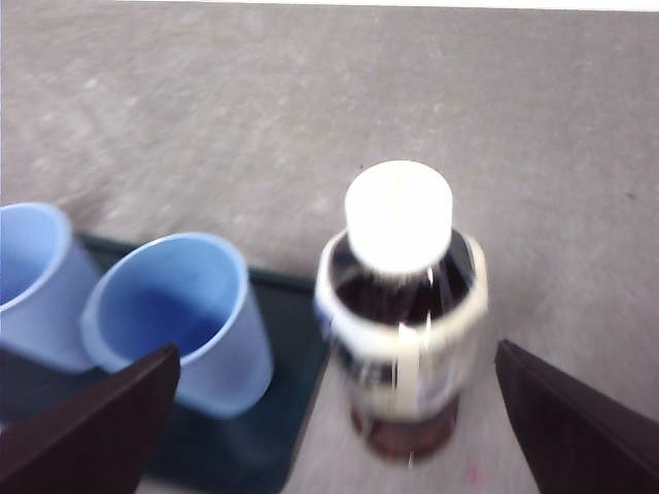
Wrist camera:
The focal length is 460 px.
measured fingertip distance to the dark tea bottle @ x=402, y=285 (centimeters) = 3
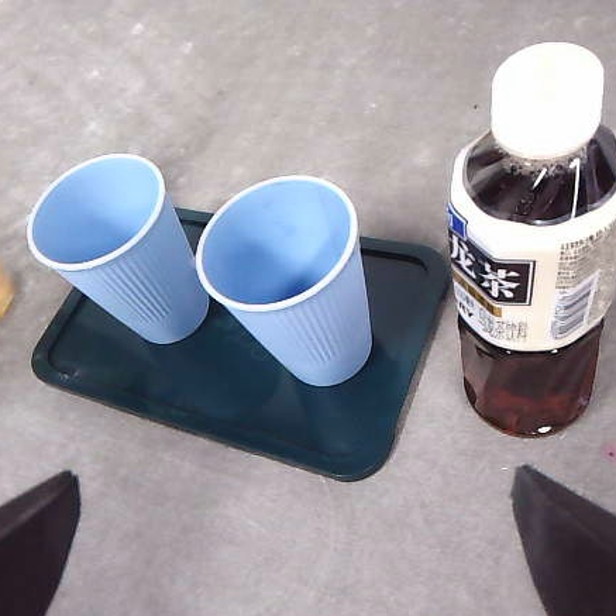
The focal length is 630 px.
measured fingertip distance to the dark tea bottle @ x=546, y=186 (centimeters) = 13
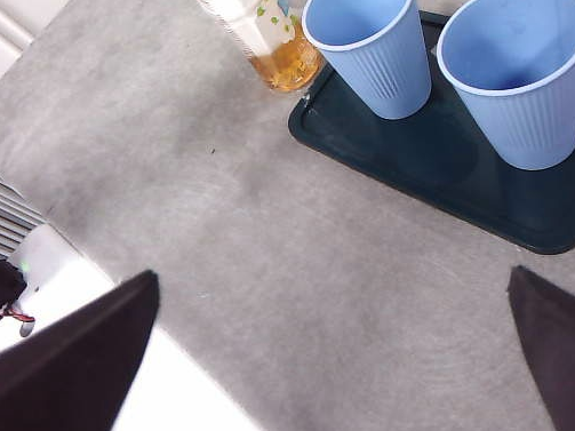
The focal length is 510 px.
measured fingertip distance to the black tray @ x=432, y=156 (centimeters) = 29
